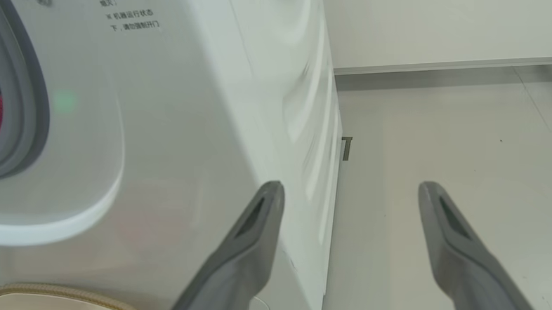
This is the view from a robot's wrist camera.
1. Give the depth of the spot at pixel (276, 6) relative to the camera.
36.2 centimetres
2. Calculate the distance from the spot at pixel (194, 260) to the spot at pixel (432, 102).
72.2 centimetres
3. Camera distance of the spot at pixel (448, 163)?
67.8 centimetres
4. Along the optical axis, what's the offset from the spot at pixel (194, 260) to the spot at pixel (411, 154)?
33.9 centimetres
5. Find the depth of the spot at pixel (432, 102).
85.7 centimetres
6. Give me the range from the camera to the spot at pixel (51, 159).
34.3 centimetres
7. i need the depth for the spot at pixel (218, 89)
23.8 centimetres
